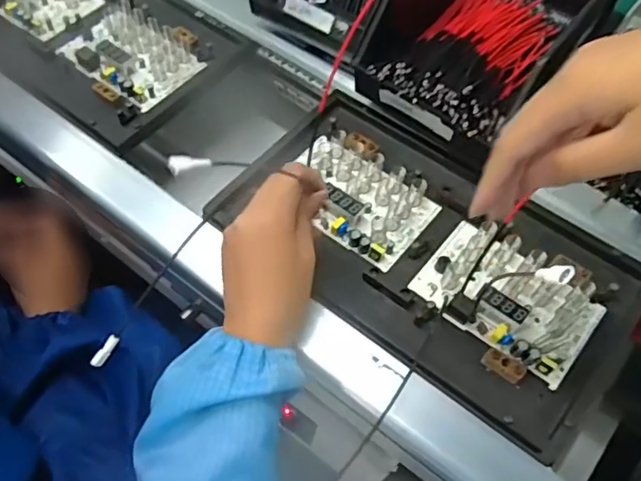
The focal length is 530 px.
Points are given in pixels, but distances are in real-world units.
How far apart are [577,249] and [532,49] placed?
0.705 feet

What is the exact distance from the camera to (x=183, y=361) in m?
0.340

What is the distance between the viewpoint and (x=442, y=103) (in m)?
0.472

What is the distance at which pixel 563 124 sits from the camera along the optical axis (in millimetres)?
251

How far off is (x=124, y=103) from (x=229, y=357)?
319mm

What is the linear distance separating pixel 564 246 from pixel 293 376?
281mm

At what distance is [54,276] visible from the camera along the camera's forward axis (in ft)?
1.807

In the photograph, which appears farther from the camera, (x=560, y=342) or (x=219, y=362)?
(x=560, y=342)

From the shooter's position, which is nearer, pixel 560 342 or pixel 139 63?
pixel 560 342

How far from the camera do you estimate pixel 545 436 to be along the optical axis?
37.0 centimetres

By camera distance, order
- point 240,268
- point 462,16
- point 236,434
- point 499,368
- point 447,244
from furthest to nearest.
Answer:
point 462,16, point 447,244, point 499,368, point 240,268, point 236,434

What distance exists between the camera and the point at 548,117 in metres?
0.253

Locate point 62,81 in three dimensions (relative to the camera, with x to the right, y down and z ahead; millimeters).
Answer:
(-265, -158, 552)

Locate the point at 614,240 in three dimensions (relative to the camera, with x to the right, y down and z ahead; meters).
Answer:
(0.256, 0.004, 0.483)

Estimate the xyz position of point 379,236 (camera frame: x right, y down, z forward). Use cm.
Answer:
(5.0, 0.0, 46.1)

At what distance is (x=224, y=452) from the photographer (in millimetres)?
318

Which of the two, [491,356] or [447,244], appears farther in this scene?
[447,244]

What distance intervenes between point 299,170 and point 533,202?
0.247 meters

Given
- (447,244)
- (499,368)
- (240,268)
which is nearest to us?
(240,268)

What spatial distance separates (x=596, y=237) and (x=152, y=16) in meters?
0.504

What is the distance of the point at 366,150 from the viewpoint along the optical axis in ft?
1.680

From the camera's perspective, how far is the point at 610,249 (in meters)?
0.469

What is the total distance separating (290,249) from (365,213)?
0.457ft
